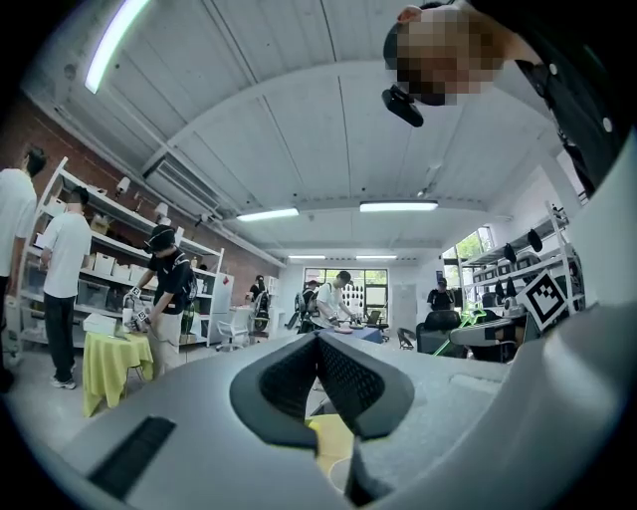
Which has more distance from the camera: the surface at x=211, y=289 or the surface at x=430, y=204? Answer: Probably the surface at x=211, y=289.
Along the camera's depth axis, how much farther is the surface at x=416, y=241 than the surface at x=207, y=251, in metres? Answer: Close to 1.29 m.
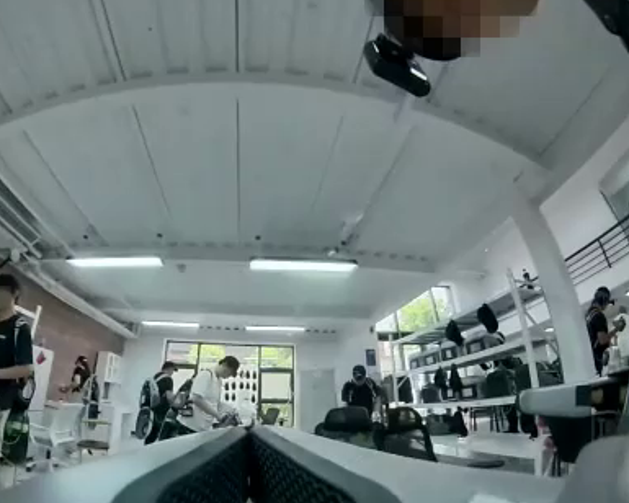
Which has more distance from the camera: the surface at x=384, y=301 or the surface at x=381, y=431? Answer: Probably the surface at x=384, y=301.
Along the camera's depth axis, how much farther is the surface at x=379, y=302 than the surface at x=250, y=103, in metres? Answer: Close to 3.40 m.
